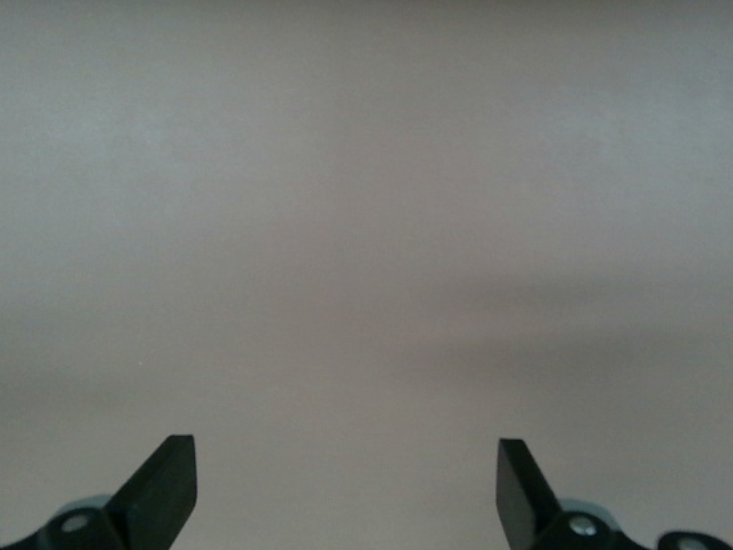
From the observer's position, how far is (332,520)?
60.9cm

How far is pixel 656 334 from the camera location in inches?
22.77

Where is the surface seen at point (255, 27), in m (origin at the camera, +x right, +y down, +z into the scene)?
(-0.114, -0.254, 0.523)

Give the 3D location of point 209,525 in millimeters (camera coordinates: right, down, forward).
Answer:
(-182, 291, 607)

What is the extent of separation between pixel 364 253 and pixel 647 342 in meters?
0.34

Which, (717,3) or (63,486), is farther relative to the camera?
(63,486)

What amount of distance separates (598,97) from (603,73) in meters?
0.03

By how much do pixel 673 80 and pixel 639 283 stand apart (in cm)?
22.5

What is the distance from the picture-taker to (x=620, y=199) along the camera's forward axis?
21.86 inches

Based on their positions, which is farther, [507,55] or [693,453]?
[693,453]

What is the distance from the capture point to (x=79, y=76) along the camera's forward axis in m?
0.53

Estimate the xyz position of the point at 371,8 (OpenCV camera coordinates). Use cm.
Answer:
(0.5, -27.5, 52.1)

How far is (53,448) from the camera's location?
590 millimetres

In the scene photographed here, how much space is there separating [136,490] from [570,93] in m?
0.55

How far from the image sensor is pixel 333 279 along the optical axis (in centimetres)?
56.6

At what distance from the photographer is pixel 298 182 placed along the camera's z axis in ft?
1.80

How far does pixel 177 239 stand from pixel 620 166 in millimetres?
489

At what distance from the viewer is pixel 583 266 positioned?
56.6 centimetres

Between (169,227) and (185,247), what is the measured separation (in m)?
0.03

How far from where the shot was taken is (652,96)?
0.54m

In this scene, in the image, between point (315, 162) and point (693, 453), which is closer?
point (315, 162)
